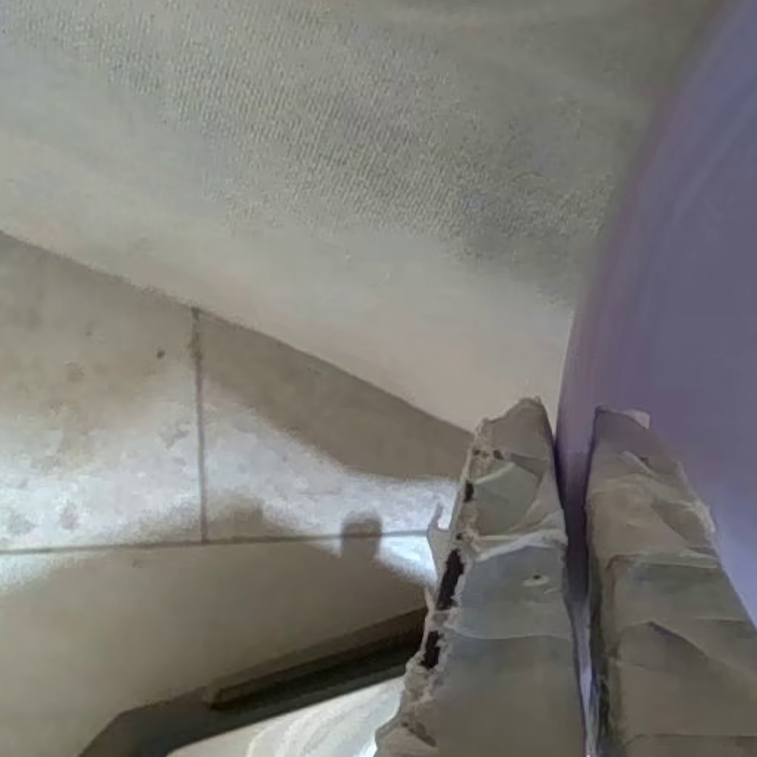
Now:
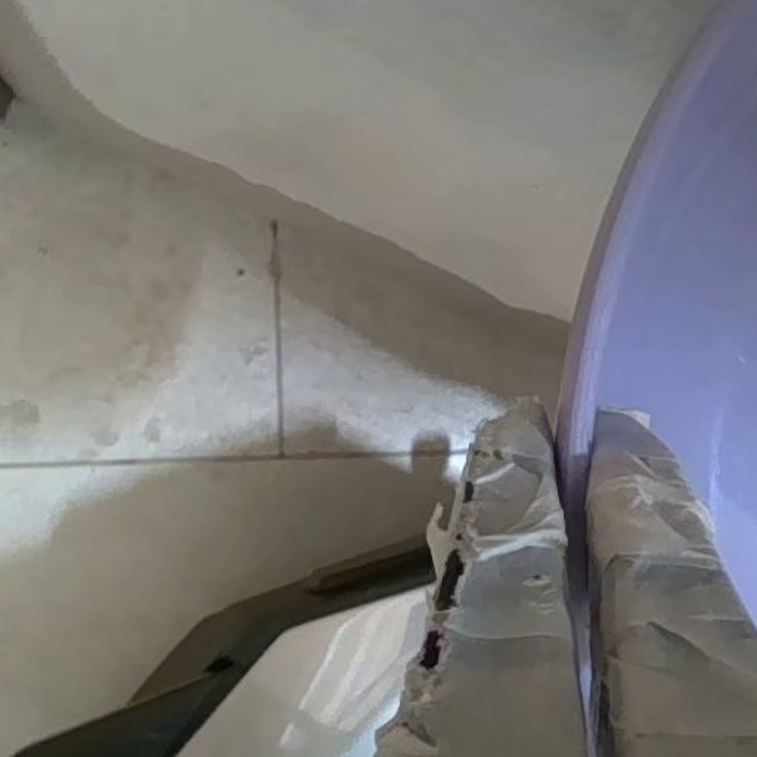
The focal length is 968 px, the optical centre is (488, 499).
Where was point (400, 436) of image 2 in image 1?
[329, 518]
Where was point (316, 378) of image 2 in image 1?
[240, 461]
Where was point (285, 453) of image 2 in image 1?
[208, 539]
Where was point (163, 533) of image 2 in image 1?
[79, 623]
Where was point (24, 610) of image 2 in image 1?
out of view
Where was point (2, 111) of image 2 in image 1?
out of view
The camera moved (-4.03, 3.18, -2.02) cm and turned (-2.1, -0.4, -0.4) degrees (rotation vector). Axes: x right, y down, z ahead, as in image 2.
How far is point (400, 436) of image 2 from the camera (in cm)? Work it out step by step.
In image 1: (329, 518)
Lens distortion: small
With the camera's turn undone = (329, 518) rotated by (2.1, 0.4, 0.4) degrees = (336, 481)
Disparity in x = 336 - 400 = -64 px
Pixels from centre = 336 - 488 = -152 px
Depth = (focal length * move right - pixels from centre * move ahead) / disparity = (968 * (-4.03) - (-152) * (-2.02)) / (-64) = (-3901.04 - 307.04) / (-64) = -4208.08 / (-64) = 65.8 cm
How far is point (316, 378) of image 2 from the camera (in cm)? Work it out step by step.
In image 1: (240, 461)
Lens distortion: small
With the camera's turn undone = (240, 461) rotated by (2.1, 0.4, 0.4) degrees = (247, 424)
Disparity in x = 247 - 316 = -69 px
Pixels from centre = 247 - 488 = -241 px
Depth = (focal length * move right - pixels from centre * move ahead) / disparity = (968 * (-4.03) - (-241) * (-2.02)) / (-69) = (-3901.04 - 486.82) / (-69) = -4387.86 / (-69) = 63.6 cm
